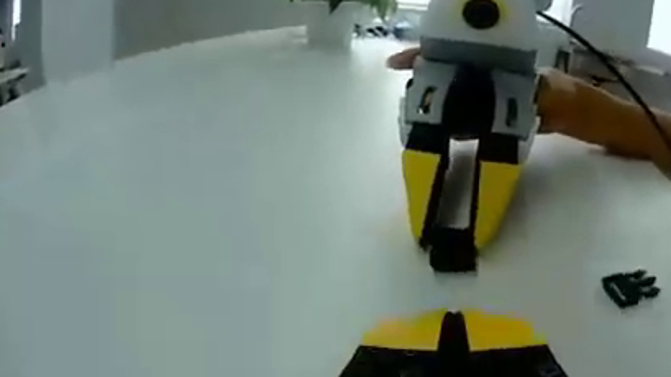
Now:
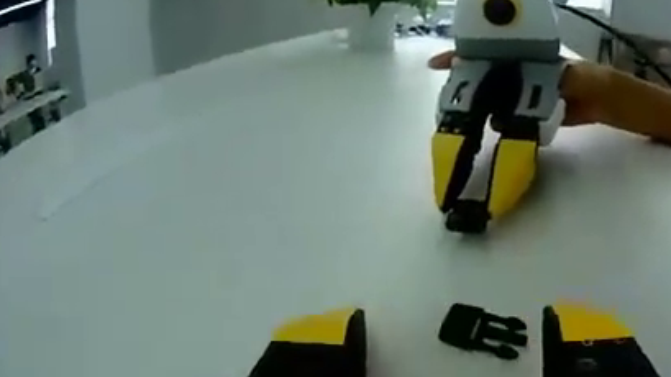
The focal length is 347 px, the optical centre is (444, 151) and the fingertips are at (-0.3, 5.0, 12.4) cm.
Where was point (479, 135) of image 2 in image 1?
[447, 147]
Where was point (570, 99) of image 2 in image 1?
[542, 112]
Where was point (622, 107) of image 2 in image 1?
[588, 120]
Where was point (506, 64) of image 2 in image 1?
[476, 70]
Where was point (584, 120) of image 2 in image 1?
[546, 130]
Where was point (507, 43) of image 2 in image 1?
[484, 49]
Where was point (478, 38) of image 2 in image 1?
[453, 40]
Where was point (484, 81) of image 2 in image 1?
[452, 87]
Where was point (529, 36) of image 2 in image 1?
[507, 44]
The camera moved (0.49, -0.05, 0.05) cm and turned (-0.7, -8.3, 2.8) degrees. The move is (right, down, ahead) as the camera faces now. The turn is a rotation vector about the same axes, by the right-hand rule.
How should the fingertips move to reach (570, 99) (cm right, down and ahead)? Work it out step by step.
In image 1: (542, 112)
Lens distortion: too large to triangulate
Depth by eye ≈ 26.3 cm
Right of the camera ≈ 10.1 cm
Down from the camera ≈ -4.2 cm
From the fingertips = (right, down, depth) - fingertips = (10.1, -4.2, 26.3) - (-0.3, 5.0, 12.4) = (10.4, -9.2, 13.9) cm
If I closed now, would that point be between the fingertips? no
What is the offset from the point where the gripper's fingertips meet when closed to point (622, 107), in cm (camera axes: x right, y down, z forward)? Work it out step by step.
In image 1: (588, 120)
Lens distortion: too large to triangulate
Depth by eye ≈ 28.0 cm
Right of the camera ≈ 16.0 cm
Down from the camera ≈ -3.9 cm
From the fingertips = (right, down, depth) - fingertips = (16.0, -3.9, 28.0) - (-0.3, 5.0, 12.4) = (16.3, -8.9, 15.6) cm
If I closed now, would that point be between the fingertips? no
